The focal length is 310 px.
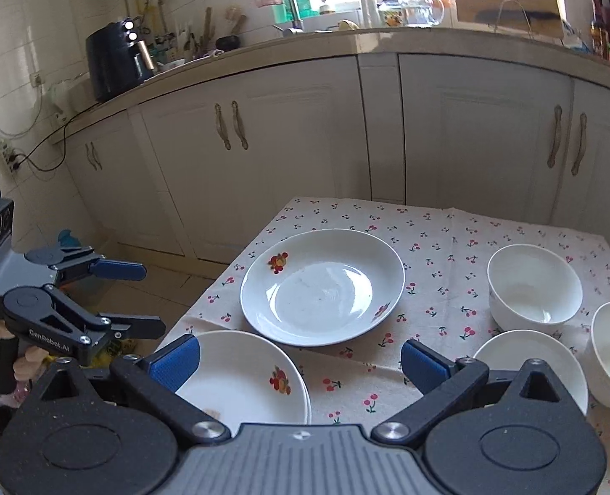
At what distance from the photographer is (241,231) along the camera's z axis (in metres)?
1.037

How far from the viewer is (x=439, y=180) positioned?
65.6 cm

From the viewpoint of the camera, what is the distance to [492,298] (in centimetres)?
25.0

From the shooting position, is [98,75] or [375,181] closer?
[375,181]

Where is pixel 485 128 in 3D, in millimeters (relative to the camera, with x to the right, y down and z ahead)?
(372, -253, 536)

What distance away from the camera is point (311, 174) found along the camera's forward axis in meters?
0.792

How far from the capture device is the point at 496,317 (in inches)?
10.02

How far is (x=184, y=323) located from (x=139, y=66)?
103.4 cm

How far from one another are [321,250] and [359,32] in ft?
1.407

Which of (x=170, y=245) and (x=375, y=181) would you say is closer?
(x=375, y=181)

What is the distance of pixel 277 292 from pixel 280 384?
13.9 cm

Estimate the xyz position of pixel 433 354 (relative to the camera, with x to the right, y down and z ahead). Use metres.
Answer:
(0.047, 0.038, 0.102)

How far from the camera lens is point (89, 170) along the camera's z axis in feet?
4.002

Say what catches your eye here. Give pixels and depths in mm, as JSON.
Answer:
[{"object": "air fryer", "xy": [117, 59], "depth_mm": 822}, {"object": "cherry-print cloth", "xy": [438, 239], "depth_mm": 393}]

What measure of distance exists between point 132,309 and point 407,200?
1201mm

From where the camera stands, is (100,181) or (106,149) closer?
(106,149)

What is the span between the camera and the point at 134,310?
3.997 ft

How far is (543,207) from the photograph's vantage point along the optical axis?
56.3cm
